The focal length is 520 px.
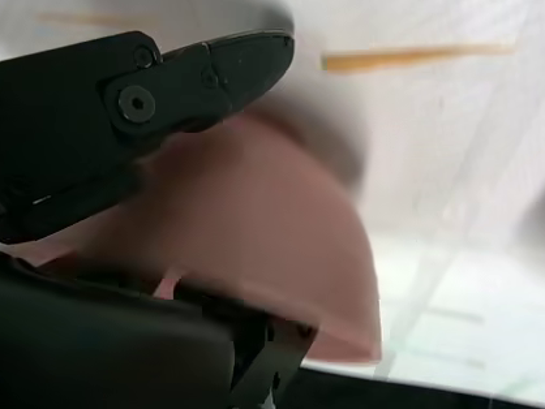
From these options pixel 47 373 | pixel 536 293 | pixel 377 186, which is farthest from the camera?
pixel 536 293

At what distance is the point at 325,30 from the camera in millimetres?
136

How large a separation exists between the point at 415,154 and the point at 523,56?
0.051 m

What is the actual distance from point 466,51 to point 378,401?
2.015 ft

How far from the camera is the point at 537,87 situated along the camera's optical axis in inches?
5.47

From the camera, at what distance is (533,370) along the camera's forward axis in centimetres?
36.5

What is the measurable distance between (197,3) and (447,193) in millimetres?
113

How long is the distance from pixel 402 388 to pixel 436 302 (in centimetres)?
42.1

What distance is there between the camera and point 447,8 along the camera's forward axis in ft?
0.403

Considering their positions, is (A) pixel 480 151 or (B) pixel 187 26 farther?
(A) pixel 480 151

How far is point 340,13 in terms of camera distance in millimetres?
130

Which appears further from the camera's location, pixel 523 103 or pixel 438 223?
pixel 438 223

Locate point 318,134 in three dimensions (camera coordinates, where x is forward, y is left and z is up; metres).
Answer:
(0.177, -0.016, 0.024)

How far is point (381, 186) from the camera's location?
198mm

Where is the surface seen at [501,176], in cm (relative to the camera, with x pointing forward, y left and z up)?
(17.7, -7.7, 0.9)

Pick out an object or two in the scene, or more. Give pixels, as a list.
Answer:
- outer wall [257, 210]

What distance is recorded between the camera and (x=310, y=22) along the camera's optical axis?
135 mm

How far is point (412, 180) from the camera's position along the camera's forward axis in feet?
0.622
